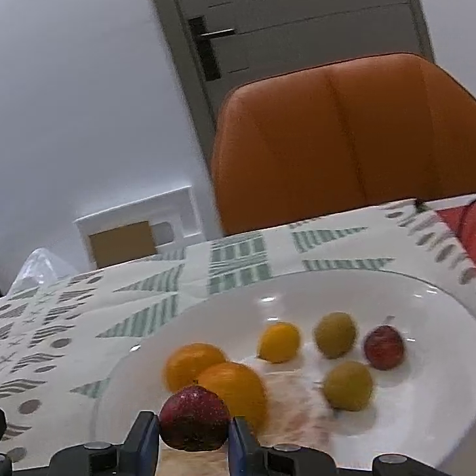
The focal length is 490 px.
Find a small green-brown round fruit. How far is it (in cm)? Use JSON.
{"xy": [348, 385], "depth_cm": 23.3}
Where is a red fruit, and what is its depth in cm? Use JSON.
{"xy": [195, 417], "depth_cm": 13.6}
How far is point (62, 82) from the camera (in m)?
1.58
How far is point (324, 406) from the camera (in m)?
0.22
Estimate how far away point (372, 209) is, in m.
0.49
